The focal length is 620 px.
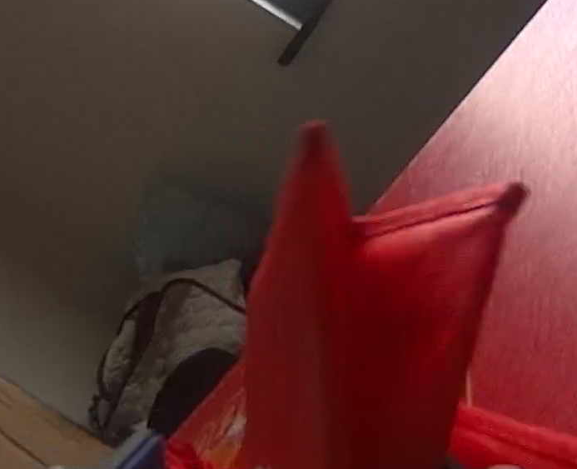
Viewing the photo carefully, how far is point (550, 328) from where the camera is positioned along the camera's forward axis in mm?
239

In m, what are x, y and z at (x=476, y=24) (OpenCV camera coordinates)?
(0.384, -0.436, 1.186)

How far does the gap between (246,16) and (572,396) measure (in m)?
1.226

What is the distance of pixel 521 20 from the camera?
1.159 m

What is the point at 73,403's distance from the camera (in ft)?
4.258

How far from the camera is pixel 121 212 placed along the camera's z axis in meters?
1.536

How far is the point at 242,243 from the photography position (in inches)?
54.83

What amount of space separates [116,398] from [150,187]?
0.510 m

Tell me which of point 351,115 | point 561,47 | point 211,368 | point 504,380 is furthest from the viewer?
point 351,115

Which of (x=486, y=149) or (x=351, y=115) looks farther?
(x=351, y=115)

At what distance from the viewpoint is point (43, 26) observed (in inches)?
54.29

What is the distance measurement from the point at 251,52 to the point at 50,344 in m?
0.803

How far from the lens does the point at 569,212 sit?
0.281m

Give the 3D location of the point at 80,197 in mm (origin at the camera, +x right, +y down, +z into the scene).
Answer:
(-536, -104, 1546)

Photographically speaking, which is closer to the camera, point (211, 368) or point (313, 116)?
point (211, 368)

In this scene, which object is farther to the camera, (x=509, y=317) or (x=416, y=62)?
(x=416, y=62)

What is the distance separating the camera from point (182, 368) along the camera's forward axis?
3.693ft

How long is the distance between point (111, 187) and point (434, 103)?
0.804 m

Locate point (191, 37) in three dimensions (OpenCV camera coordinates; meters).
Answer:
(-0.214, -0.443, 1.334)

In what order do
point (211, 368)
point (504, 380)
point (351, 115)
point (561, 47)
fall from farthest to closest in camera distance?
1. point (351, 115)
2. point (211, 368)
3. point (561, 47)
4. point (504, 380)

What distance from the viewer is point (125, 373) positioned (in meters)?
1.208

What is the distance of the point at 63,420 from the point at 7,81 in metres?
1.150

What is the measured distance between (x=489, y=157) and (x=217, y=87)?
102.9 centimetres
